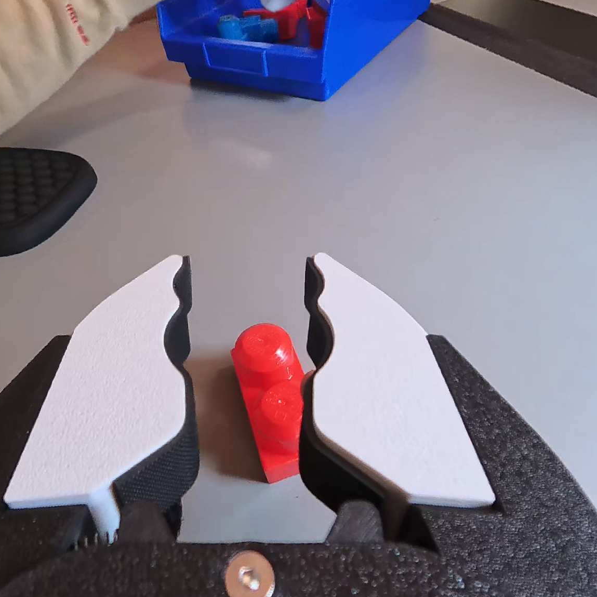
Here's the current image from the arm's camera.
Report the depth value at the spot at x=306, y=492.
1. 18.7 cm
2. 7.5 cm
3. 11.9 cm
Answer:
1. 18.7 cm
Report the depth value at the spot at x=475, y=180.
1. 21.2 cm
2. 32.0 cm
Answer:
2. 32.0 cm
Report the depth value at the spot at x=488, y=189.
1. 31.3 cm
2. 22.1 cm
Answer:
1. 31.3 cm
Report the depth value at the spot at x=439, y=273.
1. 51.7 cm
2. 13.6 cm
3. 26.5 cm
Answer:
3. 26.5 cm
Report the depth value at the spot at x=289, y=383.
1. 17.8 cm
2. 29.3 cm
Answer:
1. 17.8 cm
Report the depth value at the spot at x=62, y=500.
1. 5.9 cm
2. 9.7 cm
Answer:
1. 5.9 cm
